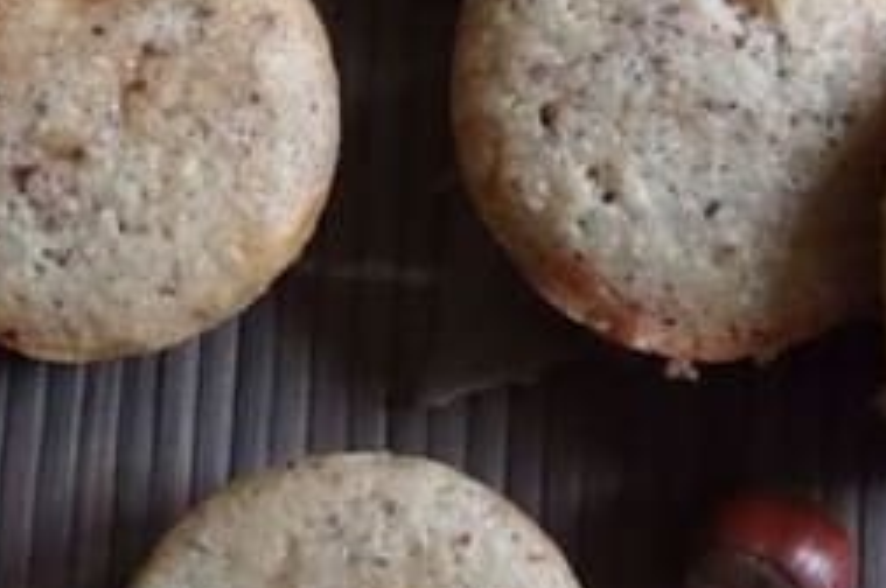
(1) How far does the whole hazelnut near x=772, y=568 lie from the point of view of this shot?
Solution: Roughly 37.3 cm
